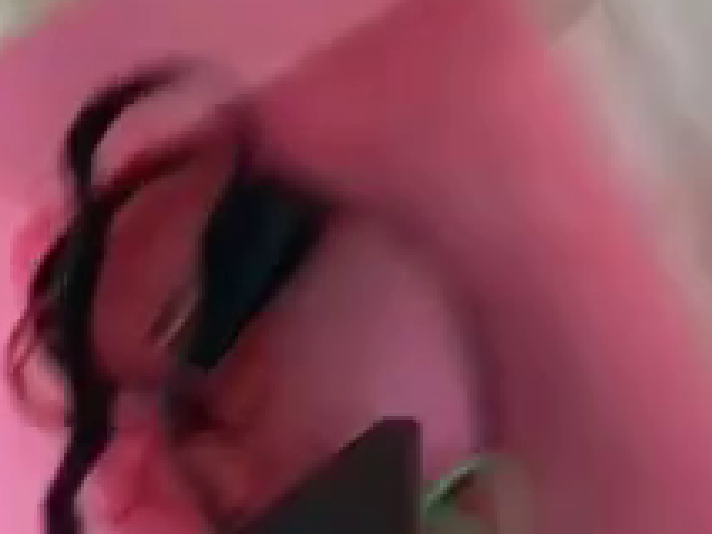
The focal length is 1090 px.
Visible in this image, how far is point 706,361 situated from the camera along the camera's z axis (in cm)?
26.5

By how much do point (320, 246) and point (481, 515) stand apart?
85mm

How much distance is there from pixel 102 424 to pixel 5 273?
0.059 m

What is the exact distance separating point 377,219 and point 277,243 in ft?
0.094

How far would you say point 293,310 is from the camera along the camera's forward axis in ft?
1.005

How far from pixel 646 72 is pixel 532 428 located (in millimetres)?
98

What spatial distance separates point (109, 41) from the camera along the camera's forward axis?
28.2 centimetres

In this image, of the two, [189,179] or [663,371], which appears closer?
[663,371]

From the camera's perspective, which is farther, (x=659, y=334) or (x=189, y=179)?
(x=189, y=179)

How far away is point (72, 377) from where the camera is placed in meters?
0.312

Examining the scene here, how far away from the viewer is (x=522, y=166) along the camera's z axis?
28.8cm

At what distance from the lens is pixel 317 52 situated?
0.314 metres

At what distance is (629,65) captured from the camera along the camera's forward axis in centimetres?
28.1

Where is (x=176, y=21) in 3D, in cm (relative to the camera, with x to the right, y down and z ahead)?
(-4.4, -6.1, 28.3)

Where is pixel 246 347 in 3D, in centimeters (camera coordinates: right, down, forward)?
(-2.9, 2.3, 30.9)

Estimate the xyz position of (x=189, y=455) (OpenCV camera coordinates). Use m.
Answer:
(-0.045, 0.053, 0.311)

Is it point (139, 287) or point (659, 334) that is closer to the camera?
point (659, 334)

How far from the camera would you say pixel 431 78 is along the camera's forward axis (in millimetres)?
301

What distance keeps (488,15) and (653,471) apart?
0.427 feet

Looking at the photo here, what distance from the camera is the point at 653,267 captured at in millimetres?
273

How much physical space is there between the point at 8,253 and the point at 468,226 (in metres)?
0.140
